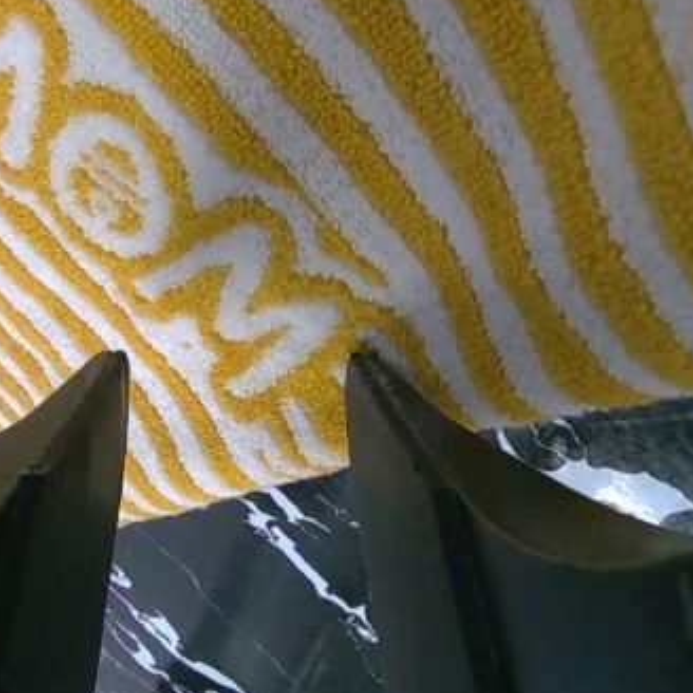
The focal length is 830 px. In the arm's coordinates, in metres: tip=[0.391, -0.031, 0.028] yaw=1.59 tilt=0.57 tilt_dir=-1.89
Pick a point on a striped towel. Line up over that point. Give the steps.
Striped towel: pixel (239, 66)
Going straight down, the gripper lands at: (265, 331)
Offset right in the image ≈ -0.003 m
Offset up in the image ≈ 0.054 m
Image right, in the arm's axes = (cos(yaw), sin(yaw)) = (cos(1.59), sin(1.59)) = (-0.019, 1.000)
Image up, in the arm's axes = (-sin(yaw), cos(yaw)) = (-1.000, -0.019)
Move = offset right * image right + offset up * image up = -0.003 * (-0.019, 1.000) + 0.054 * (-1.000, -0.019) = (-0.054, -0.004) m
New position = tip + move = (0.391, -0.031) + (-0.054, -0.004) = (0.337, -0.035) m
Length of the move = sqrt((-0.054)^2 + (-0.004)^2) = 0.054 m
Lined up already (within 0.02 m)? 0.054 >= 0.02, so no
